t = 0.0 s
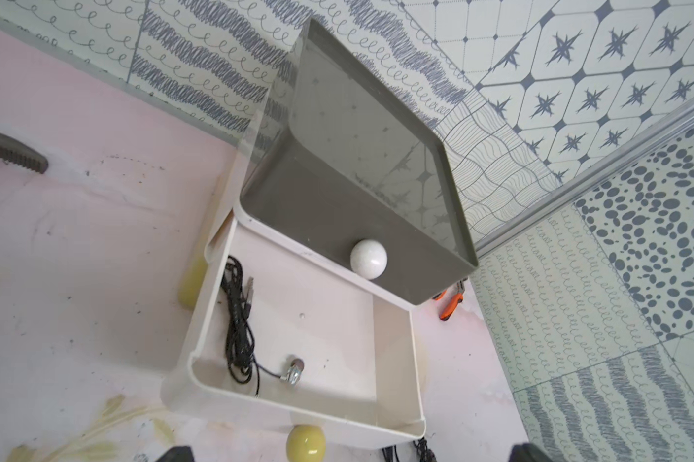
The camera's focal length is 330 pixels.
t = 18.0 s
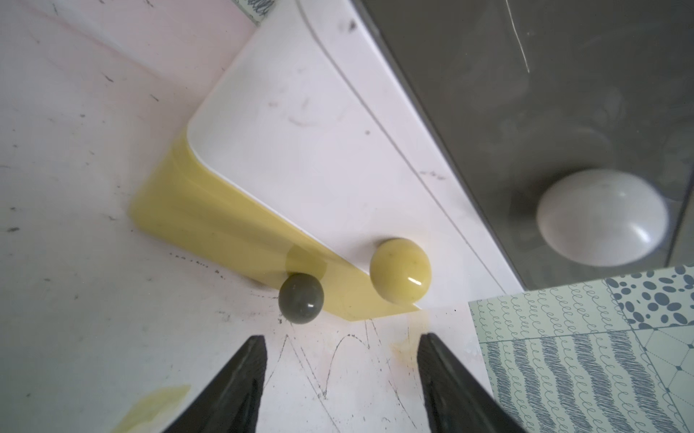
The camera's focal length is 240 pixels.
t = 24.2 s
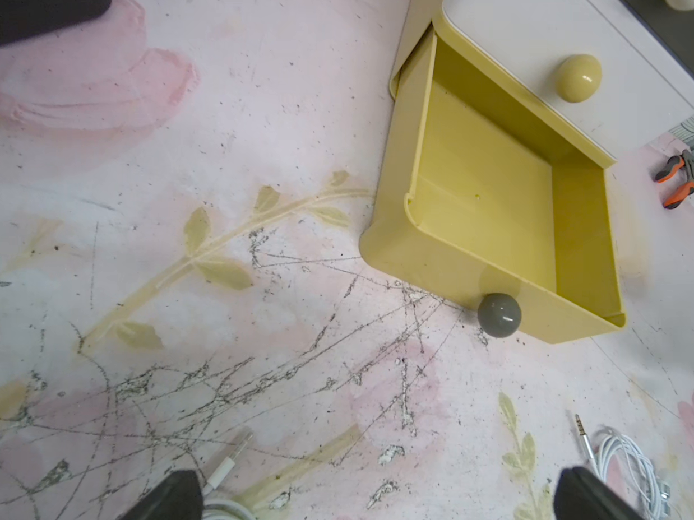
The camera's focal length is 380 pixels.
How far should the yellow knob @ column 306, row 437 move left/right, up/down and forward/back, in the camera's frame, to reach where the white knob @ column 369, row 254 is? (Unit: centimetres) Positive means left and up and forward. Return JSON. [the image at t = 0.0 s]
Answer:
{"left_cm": -4.4, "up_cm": 12.0, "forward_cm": 1.8}
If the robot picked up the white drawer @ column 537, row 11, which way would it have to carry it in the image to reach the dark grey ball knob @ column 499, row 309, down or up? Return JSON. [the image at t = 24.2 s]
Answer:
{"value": "down"}
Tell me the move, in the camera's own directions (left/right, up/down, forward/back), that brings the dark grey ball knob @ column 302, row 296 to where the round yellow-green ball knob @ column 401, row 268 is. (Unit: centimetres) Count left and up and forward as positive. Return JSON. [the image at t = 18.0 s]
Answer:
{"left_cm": -4.9, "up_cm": 2.4, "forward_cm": -3.7}
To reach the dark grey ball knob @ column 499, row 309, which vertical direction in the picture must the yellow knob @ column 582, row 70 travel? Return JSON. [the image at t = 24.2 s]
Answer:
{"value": "down"}
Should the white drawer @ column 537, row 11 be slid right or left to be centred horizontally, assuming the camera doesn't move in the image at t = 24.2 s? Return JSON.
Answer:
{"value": "left"}
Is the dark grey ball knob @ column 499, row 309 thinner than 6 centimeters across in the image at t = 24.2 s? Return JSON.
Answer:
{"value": true}
